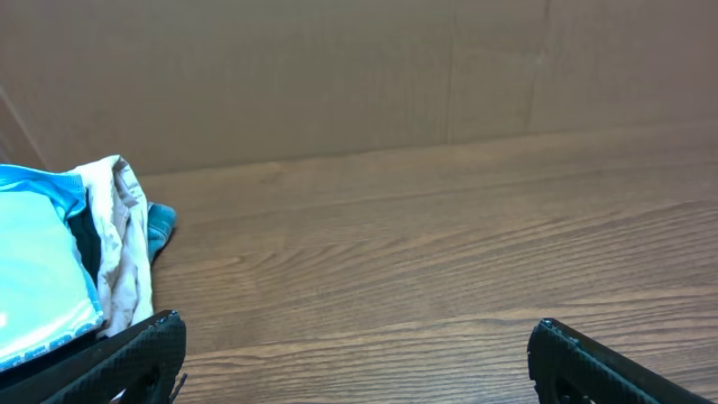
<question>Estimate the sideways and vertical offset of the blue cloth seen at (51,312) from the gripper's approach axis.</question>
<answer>left by 186 millimetres, down by 83 millimetres</answer>
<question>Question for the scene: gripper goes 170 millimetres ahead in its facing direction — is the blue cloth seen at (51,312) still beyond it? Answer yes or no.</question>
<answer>no</answer>
